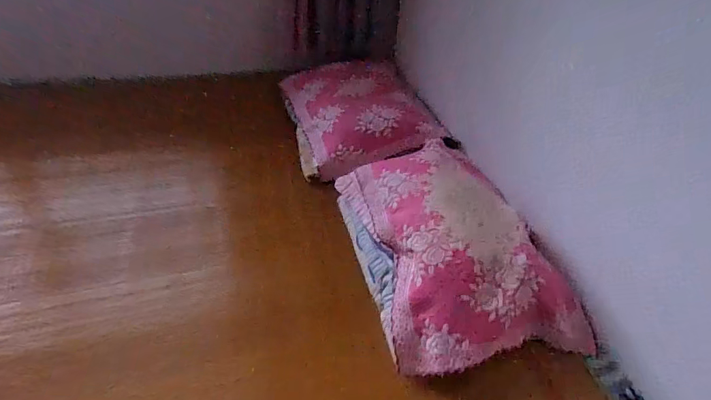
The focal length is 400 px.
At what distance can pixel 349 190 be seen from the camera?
1.019m

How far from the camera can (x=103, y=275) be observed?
99.4 cm

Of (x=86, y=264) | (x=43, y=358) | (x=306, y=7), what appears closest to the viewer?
(x=43, y=358)

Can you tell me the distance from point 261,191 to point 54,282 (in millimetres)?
531

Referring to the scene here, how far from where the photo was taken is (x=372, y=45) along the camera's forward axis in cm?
148.3

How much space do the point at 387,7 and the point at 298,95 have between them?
44.0 cm

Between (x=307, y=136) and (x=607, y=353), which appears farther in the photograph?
(x=307, y=136)

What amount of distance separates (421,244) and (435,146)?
0.376m

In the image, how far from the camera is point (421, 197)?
0.874 meters

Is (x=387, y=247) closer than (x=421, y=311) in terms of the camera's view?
No

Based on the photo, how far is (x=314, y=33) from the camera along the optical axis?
146.7cm

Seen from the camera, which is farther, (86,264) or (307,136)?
(307,136)

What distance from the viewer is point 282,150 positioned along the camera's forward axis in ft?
4.127

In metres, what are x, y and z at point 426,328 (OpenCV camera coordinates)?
(0.130, 0.234, 0.731)

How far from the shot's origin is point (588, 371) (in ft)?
2.418

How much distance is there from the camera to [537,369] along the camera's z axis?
0.734m

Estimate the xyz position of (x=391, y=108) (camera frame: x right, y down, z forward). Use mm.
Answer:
(108, -274, 1211)

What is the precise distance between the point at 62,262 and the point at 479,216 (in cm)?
97.7

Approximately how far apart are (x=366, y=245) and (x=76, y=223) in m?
0.745

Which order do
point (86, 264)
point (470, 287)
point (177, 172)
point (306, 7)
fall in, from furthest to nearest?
point (306, 7) > point (177, 172) > point (86, 264) > point (470, 287)

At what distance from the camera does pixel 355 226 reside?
96.2 centimetres

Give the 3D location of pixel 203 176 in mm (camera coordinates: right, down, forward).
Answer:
(-424, -65, 1146)

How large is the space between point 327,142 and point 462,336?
27.15 inches
